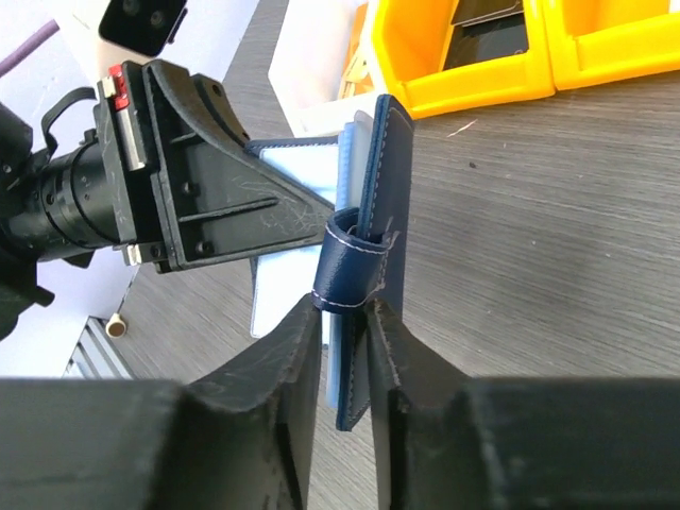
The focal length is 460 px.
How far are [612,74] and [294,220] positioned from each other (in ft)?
0.664

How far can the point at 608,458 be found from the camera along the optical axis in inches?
1.21

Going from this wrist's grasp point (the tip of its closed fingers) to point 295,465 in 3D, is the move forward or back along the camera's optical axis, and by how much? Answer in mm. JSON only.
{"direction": "back", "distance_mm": 59}

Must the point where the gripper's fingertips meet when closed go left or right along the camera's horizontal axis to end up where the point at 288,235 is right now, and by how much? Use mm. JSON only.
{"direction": "left", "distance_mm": 25}

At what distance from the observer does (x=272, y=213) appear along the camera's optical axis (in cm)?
21.4

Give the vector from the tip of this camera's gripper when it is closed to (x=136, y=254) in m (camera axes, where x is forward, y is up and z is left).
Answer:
(0.059, 0.017, 0.092)

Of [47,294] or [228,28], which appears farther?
[228,28]

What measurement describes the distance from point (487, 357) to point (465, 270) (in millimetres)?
62

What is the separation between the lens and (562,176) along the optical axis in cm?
29.1

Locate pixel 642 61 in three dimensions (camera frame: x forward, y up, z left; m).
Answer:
(0.245, 0.106, -0.166)

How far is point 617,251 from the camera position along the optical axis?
257 millimetres

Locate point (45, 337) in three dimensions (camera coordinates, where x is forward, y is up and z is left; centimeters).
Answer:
(68.7, -12.2, 43.7)

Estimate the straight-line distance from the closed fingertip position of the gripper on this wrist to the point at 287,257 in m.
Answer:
0.076

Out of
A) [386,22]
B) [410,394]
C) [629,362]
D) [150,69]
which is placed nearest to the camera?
[410,394]

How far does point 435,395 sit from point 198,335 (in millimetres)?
474

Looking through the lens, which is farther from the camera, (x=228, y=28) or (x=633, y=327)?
(x=228, y=28)

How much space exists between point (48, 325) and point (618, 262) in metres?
0.736

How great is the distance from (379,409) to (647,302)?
0.213 metres

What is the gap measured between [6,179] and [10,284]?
0.194ft

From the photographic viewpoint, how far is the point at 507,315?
0.946ft

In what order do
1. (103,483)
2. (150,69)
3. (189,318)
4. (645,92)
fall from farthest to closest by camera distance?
1. (189,318)
2. (645,92)
3. (150,69)
4. (103,483)

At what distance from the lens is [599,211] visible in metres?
0.270

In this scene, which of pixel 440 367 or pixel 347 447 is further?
pixel 347 447

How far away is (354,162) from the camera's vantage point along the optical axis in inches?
6.10

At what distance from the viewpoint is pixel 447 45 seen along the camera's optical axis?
37.9cm

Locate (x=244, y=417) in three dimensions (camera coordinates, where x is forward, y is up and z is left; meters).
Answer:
(0.047, -0.017, 0.010)

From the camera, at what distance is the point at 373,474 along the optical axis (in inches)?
12.53
